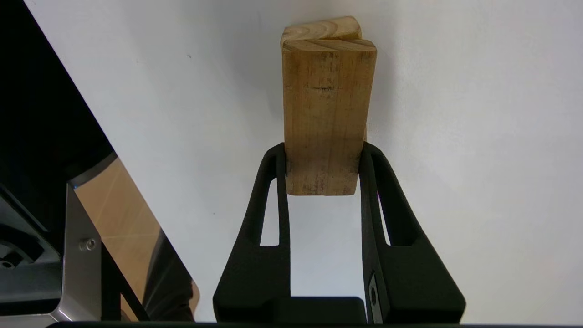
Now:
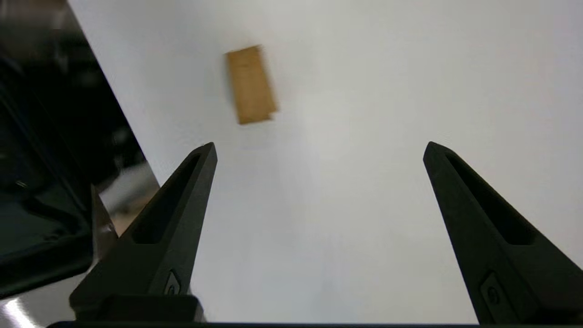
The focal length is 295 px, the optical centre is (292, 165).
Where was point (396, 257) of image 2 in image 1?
hidden
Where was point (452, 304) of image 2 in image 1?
out of view
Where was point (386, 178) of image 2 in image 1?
[484, 228]
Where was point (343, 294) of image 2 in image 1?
out of view
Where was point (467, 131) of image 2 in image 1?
out of view
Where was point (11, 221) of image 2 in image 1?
out of view
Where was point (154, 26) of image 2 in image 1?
out of view
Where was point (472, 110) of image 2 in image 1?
out of view
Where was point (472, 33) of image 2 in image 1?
out of view
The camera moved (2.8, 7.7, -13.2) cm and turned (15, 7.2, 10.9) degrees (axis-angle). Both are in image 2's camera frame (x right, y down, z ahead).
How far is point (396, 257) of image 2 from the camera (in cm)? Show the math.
In image 1: hidden, so can't triangulate
Depth by eye ≈ 43.5 cm
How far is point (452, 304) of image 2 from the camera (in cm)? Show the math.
In image 1: out of view, so can't triangulate
Depth by eye ≈ 47.8 cm
